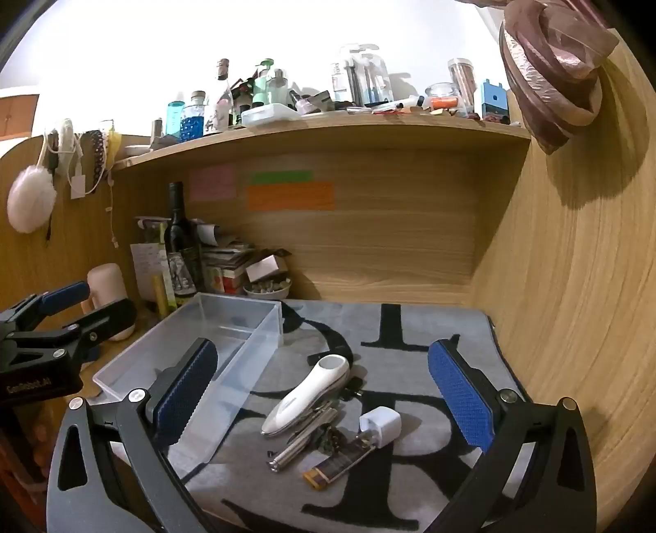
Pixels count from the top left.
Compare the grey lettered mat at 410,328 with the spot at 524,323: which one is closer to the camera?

spot at 524,323

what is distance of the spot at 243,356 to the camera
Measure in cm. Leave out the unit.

27.6

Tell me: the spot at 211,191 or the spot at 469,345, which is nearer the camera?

spot at 469,345

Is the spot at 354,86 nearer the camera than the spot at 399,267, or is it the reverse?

spot at 354,86

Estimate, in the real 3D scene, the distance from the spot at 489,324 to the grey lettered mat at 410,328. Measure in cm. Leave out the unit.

15.4

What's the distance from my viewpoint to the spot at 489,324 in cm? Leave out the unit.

38.2

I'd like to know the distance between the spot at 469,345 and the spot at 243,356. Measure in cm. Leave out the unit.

35.9

